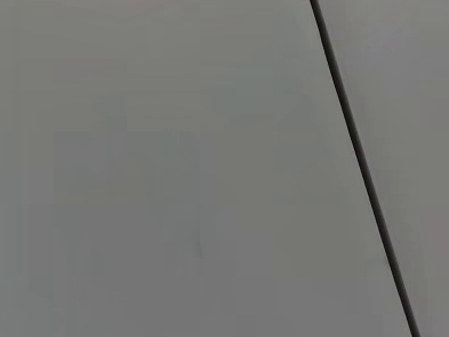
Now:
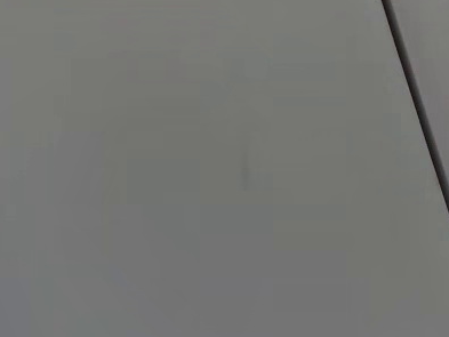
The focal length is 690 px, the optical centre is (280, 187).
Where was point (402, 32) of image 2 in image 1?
[352, 106]
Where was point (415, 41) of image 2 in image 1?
[364, 116]
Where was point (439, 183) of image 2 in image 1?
[387, 257]
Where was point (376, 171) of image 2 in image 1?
[324, 244]
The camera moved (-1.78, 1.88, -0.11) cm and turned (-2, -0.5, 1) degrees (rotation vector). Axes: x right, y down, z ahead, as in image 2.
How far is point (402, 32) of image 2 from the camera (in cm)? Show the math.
Same point in image 1: (352, 106)
Lens distortion: small
With the camera's turn undone = (352, 106) rotated by (2, 0.5, -1) degrees = (357, 80)
Disparity in y = 80 - 32 = 48 px
Pixels from centre = 80 - 187 = -107 px
Depth = (focal length * move down - pixels from centre * move ahead) / disparity = (690 * 1.88 - (-107) * (-0.11)) / 48 = (1297.2 - 11.77) / 48 = 1285.43 / 48 = 26.8 cm
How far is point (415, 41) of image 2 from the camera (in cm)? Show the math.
Same point in image 1: (364, 116)
Lens distortion: small
With the camera's turn undone = (364, 116) rotated by (2, 0.5, -1) degrees = (369, 90)
Disparity in y = 90 - 41 = 49 px
Pixels from centre = 90 - 187 = -97 px
Depth = (focal length * move down - pixels from centre * move ahead) / disparity = (690 * 1.88 - (-97) * (-0.11)) / 49 = (1297.2 - 10.67) / 49 = 1286.53 / 49 = 26.3 cm
